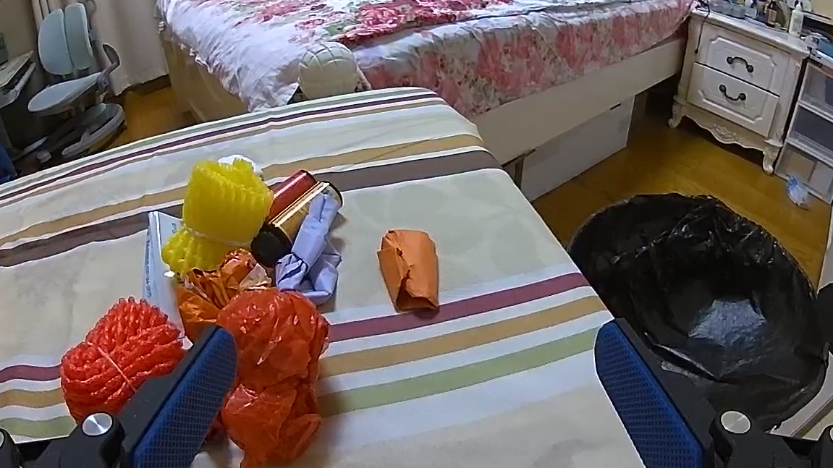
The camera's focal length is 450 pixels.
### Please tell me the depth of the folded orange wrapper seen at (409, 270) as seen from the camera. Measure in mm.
I'd estimate 235 mm.

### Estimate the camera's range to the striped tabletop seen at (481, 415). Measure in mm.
Roughly 180 mm.

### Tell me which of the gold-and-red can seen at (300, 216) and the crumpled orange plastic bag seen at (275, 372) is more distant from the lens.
The gold-and-red can lies farther out.

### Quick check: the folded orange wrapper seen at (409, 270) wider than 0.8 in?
Yes.

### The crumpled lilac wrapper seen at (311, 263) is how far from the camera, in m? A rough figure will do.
Close to 0.24 m.

